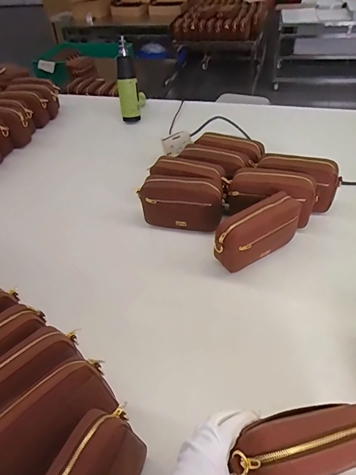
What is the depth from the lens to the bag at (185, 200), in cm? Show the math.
Edge pixels: (139, 199), (223, 206)
True size parallel to the image plane ≈ 20.8 cm
Apparent size = √((223 - 139)² + (206 - 199)²) = 84 px
Focal length ≈ 340 px
Distance = focal length × true size / apparent size = 340 × 20.8 / 84 = 84.2 cm
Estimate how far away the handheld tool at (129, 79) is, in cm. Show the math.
Edge pixels: (122, 35), (135, 122)
True size parallel to the image plane ≈ 32.4 cm
Apparent size = √((135 - 122)² + (122 - 35)²) = 88 px
Distance = focal length × true size / apparent size = 340 × 32.4 / 88 = 125.2 cm
